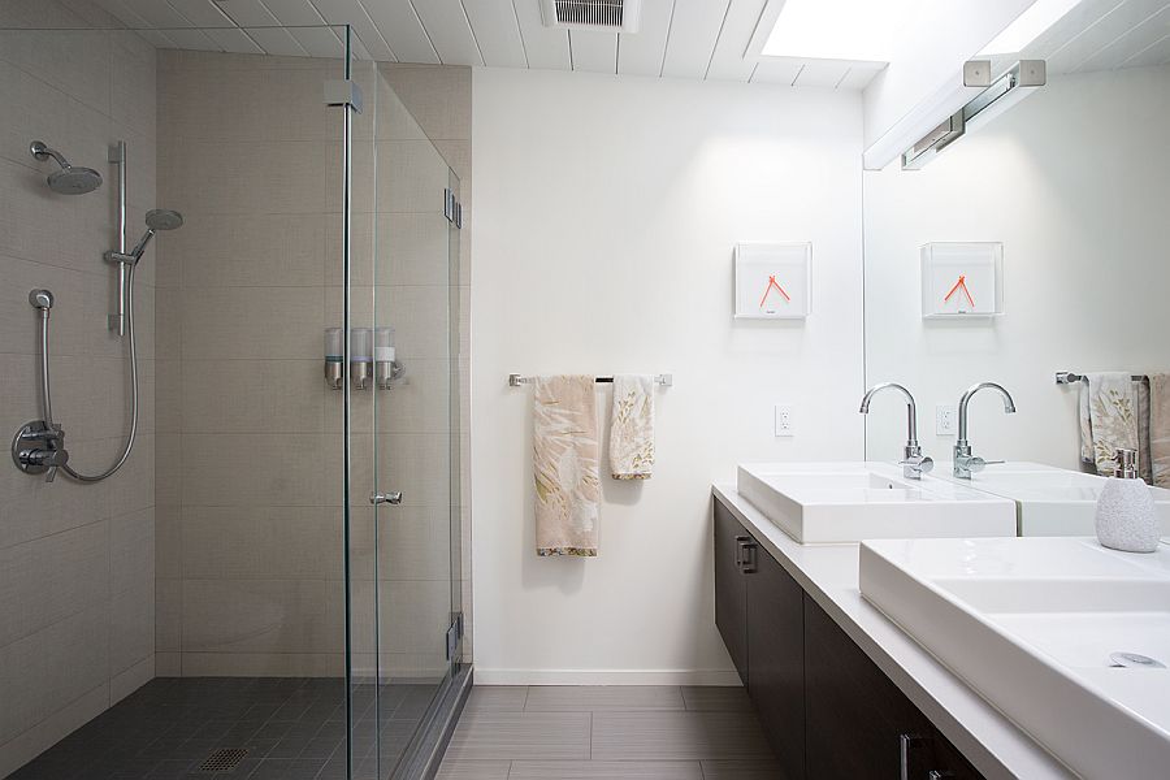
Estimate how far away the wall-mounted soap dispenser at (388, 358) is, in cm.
167.5
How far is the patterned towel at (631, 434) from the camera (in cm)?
250.8
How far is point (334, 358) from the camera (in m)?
1.435
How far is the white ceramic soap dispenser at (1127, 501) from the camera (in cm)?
118.8
